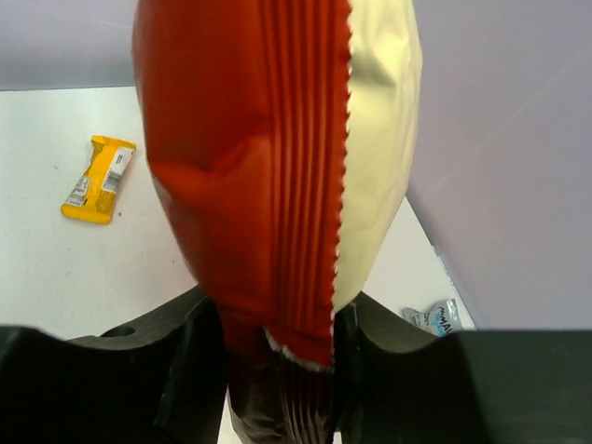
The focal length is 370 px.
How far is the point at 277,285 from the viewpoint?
0.074 meters

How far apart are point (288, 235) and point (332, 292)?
0.051 ft

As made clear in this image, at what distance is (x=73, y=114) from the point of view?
0.587 metres

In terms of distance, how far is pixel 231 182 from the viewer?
6.6 cm

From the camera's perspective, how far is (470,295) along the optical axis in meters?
0.611

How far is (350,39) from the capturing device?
0.056 meters

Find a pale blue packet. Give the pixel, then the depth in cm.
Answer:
(431, 316), 57.1 cm

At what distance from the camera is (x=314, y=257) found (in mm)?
70

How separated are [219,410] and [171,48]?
0.327ft

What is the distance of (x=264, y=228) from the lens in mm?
68

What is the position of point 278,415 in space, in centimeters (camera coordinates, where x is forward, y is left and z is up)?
(9.9, 0.5, -5.3)

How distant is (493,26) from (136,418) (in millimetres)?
599

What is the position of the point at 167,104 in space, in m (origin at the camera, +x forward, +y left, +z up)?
(0.067, 0.024, 0.022)

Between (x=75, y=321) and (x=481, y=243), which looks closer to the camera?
(x=75, y=321)

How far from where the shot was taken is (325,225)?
0.066 metres

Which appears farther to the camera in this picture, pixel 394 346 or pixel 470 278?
pixel 470 278

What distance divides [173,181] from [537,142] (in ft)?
1.724

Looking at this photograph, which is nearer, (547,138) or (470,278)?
(547,138)
